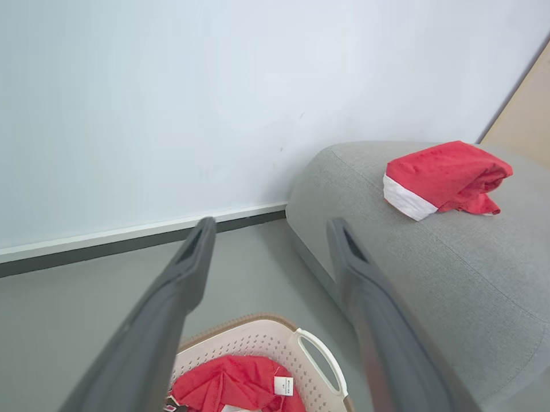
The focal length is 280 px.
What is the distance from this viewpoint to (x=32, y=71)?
14.75 inches

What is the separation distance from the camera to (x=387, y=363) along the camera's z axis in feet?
0.213

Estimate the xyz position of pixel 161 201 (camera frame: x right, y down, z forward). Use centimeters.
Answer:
(-25.9, -1.0, 63.2)

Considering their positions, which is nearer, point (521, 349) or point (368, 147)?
point (521, 349)

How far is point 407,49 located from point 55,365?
1.050 metres

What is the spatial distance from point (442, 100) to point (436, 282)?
84.3 cm

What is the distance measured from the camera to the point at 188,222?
2.274ft

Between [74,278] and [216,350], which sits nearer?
[216,350]

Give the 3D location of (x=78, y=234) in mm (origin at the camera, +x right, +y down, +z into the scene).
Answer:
(-408, 60, 557)

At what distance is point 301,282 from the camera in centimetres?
73.4

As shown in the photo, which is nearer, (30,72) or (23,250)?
(30,72)

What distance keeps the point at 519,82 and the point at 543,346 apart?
1.281m

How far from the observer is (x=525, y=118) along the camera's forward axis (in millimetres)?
1186

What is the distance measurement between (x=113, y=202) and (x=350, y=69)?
2.103 ft

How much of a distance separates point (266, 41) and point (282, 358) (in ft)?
1.957

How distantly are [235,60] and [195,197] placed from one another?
316 mm

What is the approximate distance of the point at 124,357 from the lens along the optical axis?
0.058 metres

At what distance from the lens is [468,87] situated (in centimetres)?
107.8

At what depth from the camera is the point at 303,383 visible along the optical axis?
17.91 inches

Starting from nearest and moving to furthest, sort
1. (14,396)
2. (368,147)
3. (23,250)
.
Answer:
(14,396), (23,250), (368,147)

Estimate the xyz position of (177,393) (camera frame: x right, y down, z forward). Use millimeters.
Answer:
(-146, 283, 396)

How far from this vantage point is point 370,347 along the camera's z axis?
0.237ft

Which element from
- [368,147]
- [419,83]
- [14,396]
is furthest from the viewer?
[419,83]
